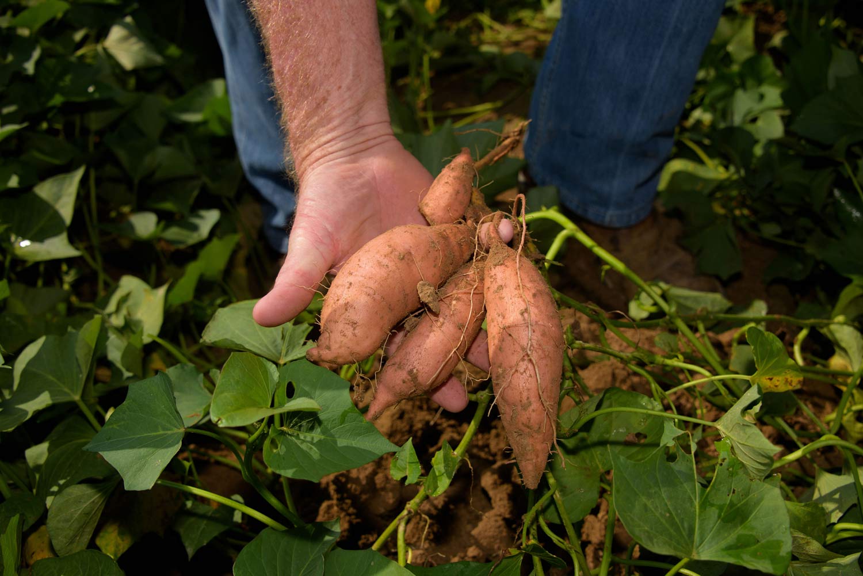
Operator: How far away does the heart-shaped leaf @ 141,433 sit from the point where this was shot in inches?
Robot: 16.9 inches
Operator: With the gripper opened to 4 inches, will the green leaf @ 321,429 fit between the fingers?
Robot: Yep
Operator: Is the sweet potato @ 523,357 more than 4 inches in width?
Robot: Nope
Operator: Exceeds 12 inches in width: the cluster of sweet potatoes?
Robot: Nope
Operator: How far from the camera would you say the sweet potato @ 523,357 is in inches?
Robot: 18.3 inches
